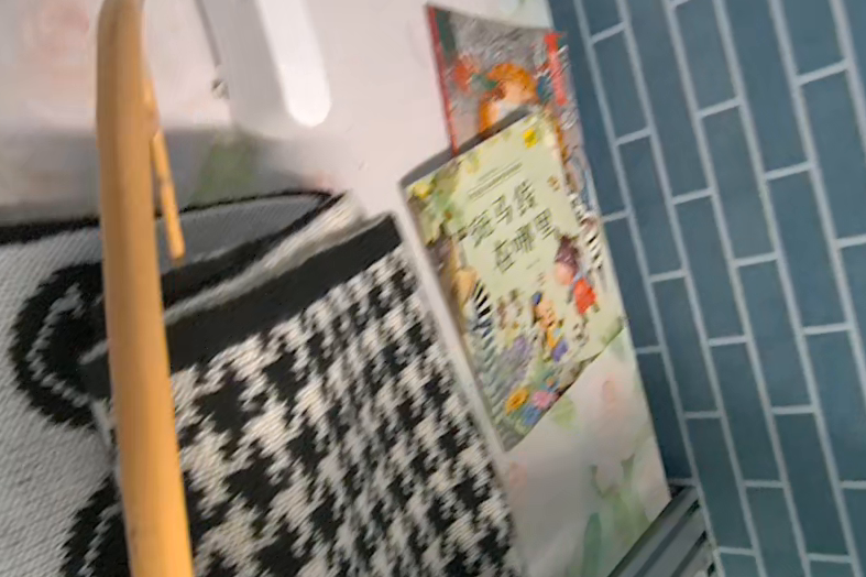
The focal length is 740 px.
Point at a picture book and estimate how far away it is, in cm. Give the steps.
Location: (514, 243)
Edge pixels: (475, 143), (568, 385)
Span in pixels = sqrt((568 - 475)**2 + (385 - 143)**2) = 259 px
Physical span ~ 18.6 cm
Depth = focal length * physical span / span in pixels = 740 * 18.6 / 259 = 53.1 cm
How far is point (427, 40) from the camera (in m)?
0.515
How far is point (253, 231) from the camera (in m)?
0.344
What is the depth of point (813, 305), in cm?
61.5
